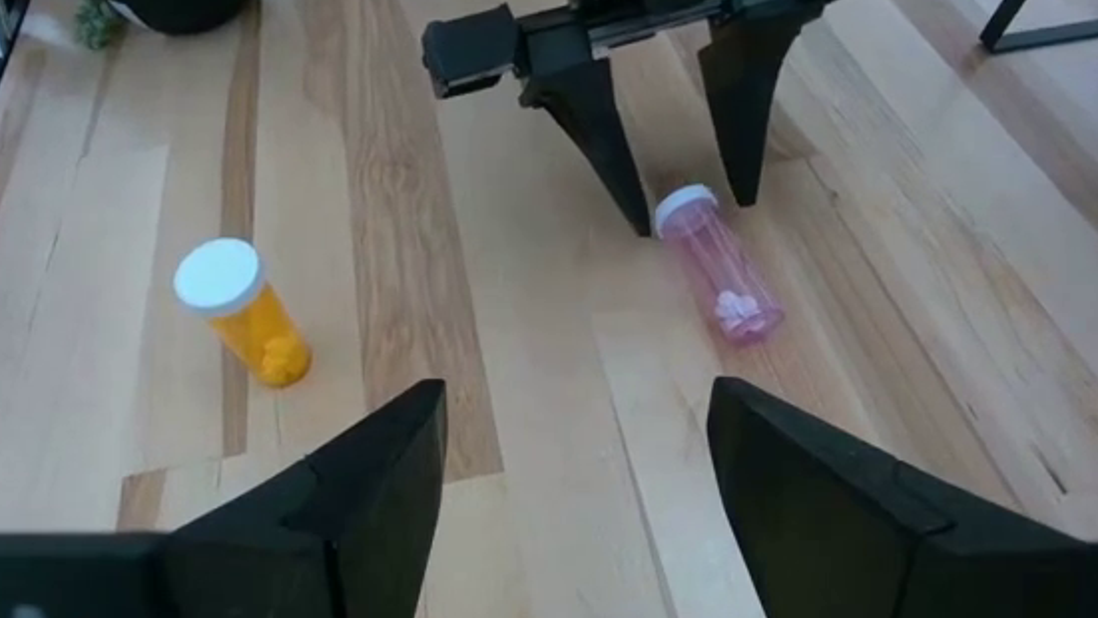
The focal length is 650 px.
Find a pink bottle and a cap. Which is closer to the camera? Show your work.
Pink bottle: at (740, 306), depth ≈ 24.9 cm
Cap: at (218, 282), depth ≈ 19.9 cm
Comparison: 19.9 < 24.9
Answer: cap
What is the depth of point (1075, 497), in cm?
21.2
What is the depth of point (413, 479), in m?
0.082
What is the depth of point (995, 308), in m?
0.251
